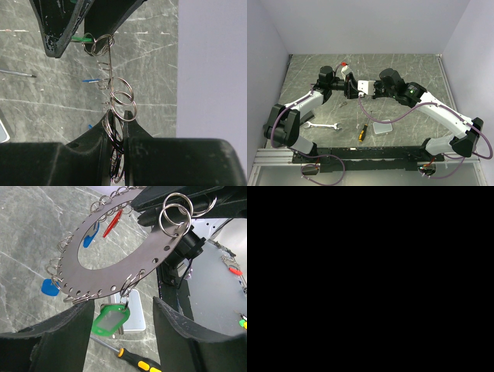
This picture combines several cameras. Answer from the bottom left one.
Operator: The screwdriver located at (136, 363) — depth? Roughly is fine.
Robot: 32 cm
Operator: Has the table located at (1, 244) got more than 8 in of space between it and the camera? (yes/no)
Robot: yes
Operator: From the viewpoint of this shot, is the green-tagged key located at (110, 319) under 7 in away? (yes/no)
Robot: yes
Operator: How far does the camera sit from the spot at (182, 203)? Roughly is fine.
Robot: 12 cm
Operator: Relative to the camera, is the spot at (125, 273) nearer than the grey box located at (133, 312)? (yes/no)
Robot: yes
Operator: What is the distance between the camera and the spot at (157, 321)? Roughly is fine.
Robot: 12 cm
